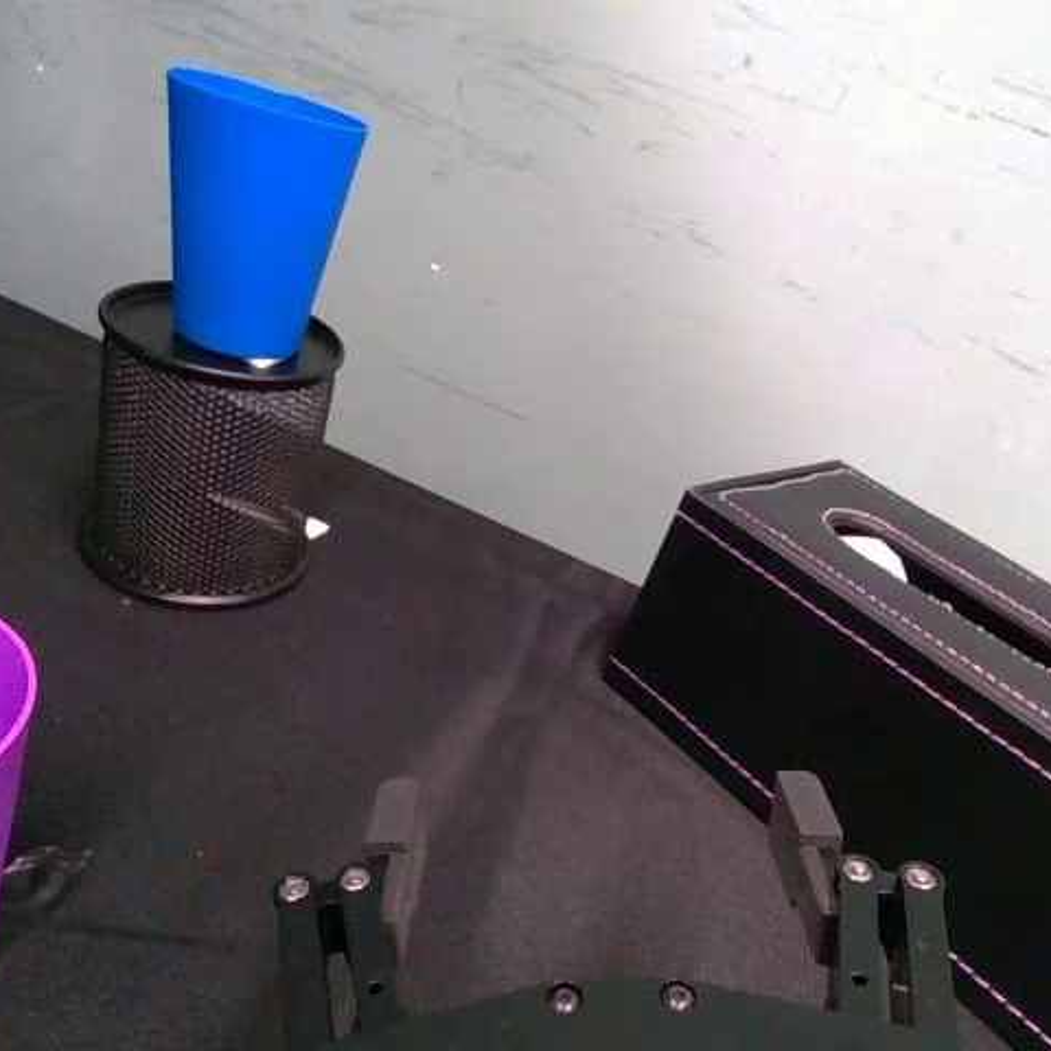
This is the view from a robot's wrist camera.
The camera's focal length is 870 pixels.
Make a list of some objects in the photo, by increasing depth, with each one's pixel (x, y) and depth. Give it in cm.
1. blue plastic cup: [261, 176], 26.0 cm
2. black mesh pen holder: [206, 463], 29.4 cm

